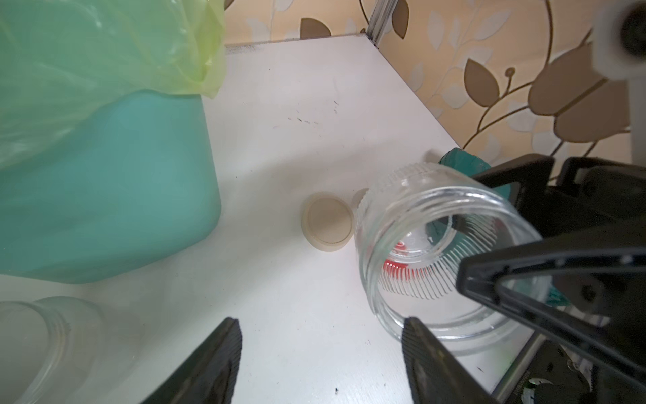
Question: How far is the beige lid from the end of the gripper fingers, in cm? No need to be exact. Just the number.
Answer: 25

